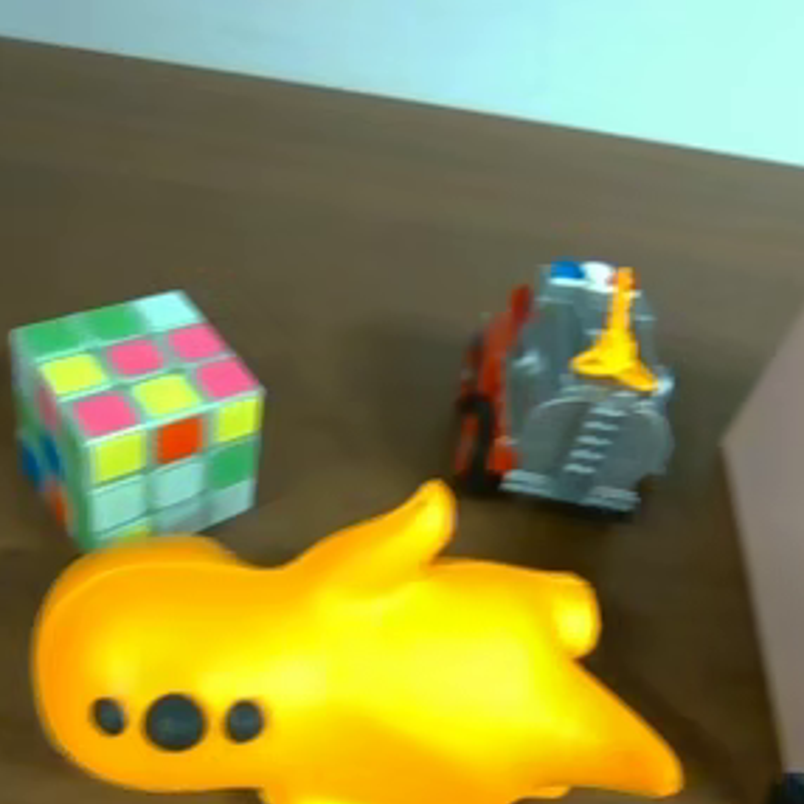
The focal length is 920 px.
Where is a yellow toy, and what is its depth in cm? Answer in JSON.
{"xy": [355, 681], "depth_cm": 20.6}
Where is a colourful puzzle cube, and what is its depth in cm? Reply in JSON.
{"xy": [136, 389], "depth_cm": 26.2}
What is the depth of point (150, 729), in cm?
19.6
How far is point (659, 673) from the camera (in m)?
0.291
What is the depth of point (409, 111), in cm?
56.6
